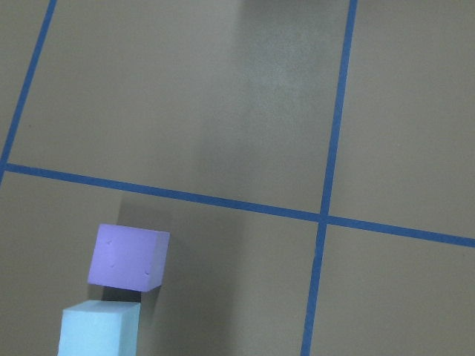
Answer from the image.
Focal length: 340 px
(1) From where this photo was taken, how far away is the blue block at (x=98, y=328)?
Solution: 33.0cm.
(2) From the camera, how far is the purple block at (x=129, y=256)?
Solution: 34.5cm.
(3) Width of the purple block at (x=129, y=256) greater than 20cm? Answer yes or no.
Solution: No.
